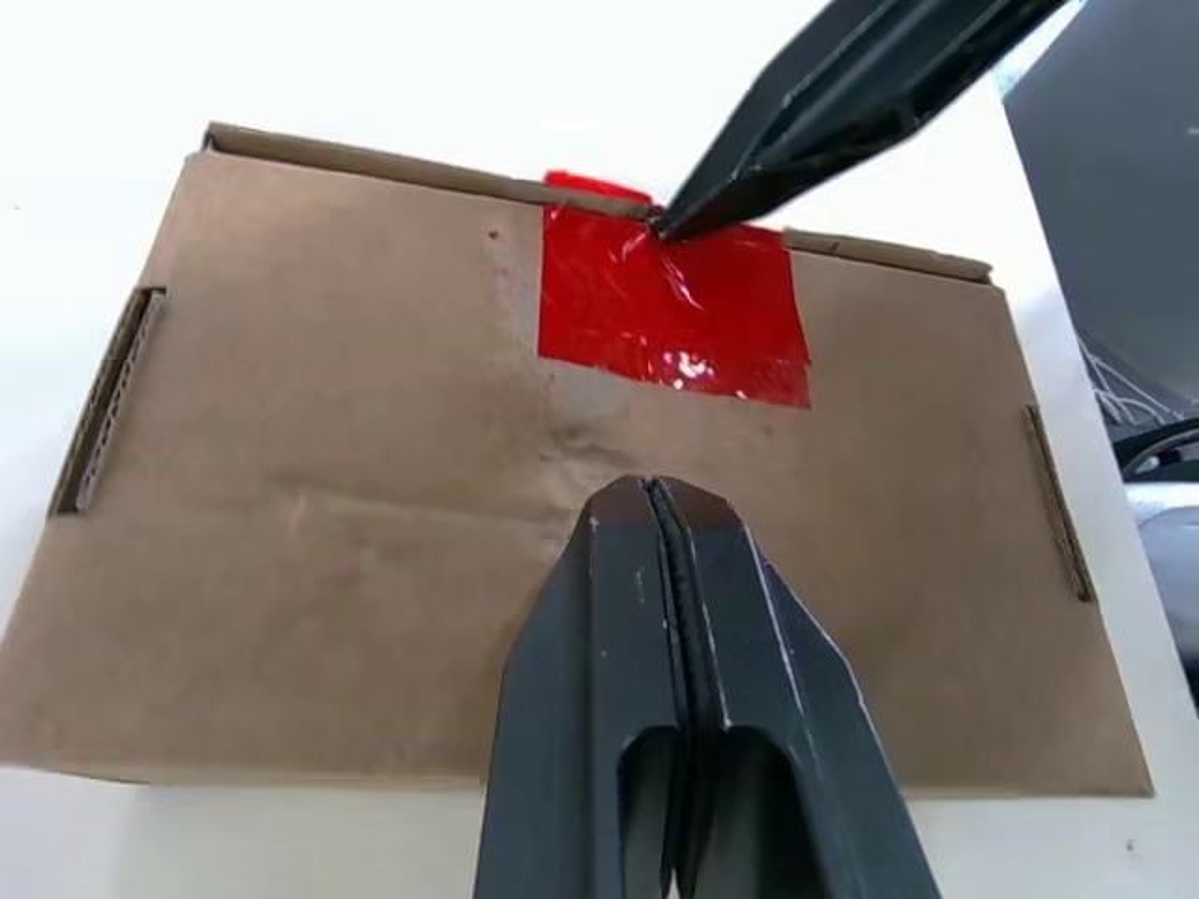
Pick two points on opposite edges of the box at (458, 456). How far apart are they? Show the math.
True size ≈ 14.8 cm
Endpoints: (69, 451), (1051, 466)
Size in pixels = √((1051 - 69)² + (466 - 451)²) = 982 px
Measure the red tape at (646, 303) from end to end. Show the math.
True size ≈ 4.5 cm
Endpoints: (541, 292), (798, 319)
Size in pixels = √((798 - 541)² + (319 - 292)²) = 258 px
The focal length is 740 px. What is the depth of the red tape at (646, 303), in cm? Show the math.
Depth = focal length × true size / size in pixels = 740 × 4.5 / 258 = 12.9 cm
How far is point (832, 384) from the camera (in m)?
0.124
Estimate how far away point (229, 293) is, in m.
0.105
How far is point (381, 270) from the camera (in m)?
0.112
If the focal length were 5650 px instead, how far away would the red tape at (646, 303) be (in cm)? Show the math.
Depth = focal length × true size / size in pixels = 5650 × 4.5 / 258 = 98.5 cm
